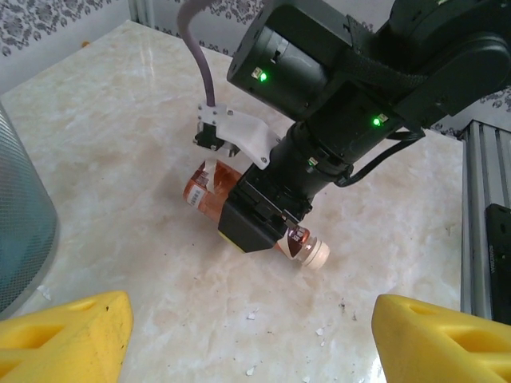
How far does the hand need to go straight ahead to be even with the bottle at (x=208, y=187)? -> about 220 millimetres
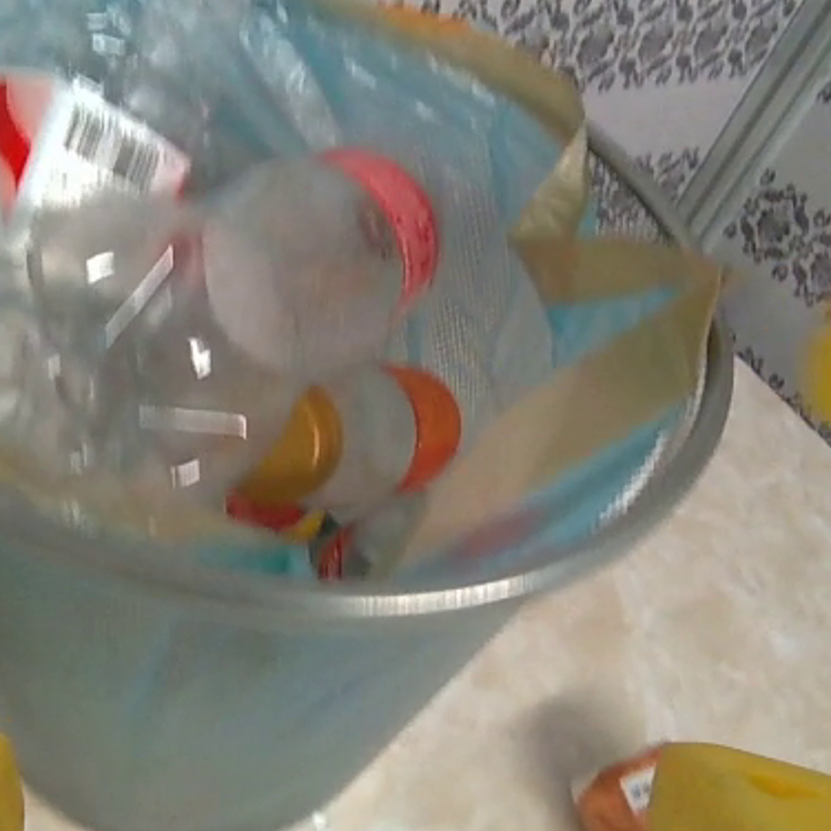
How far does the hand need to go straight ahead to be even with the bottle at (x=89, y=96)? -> about 184 millimetres
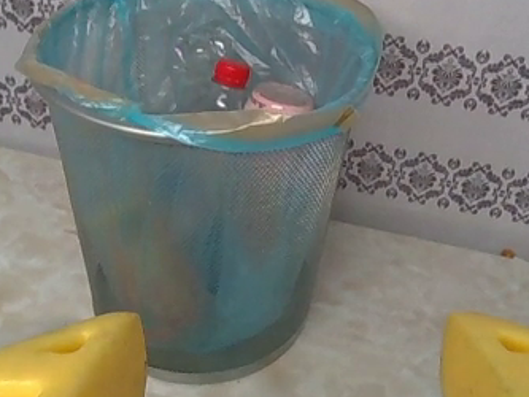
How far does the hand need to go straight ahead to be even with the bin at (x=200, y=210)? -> about 284 millimetres
